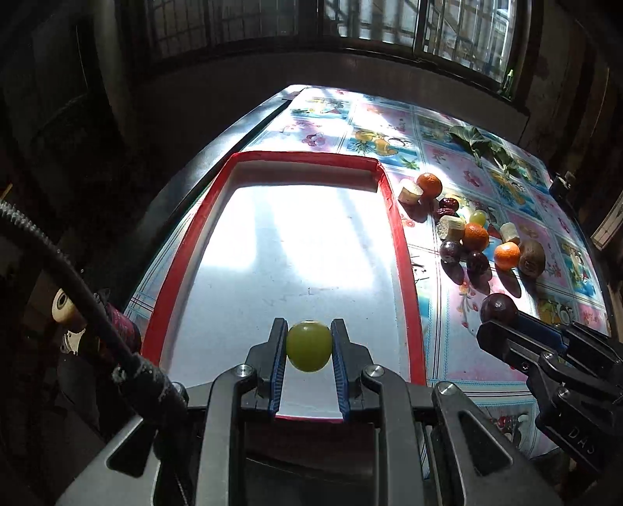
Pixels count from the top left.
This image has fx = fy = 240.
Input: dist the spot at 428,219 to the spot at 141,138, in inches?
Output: approx. 75.9 inches
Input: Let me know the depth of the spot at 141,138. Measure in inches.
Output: approx. 50.2 inches
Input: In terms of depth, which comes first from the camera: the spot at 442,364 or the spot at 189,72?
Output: the spot at 442,364
